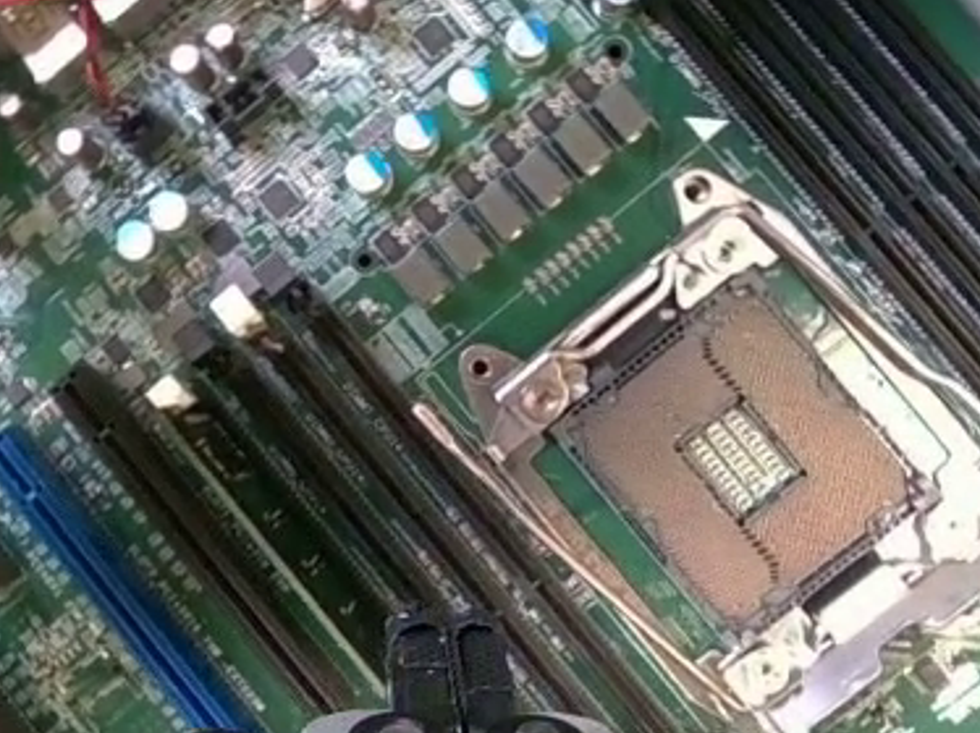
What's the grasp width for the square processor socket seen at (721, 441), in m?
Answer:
~0.048 m.
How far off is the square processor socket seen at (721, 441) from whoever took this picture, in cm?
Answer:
~20.7 cm.
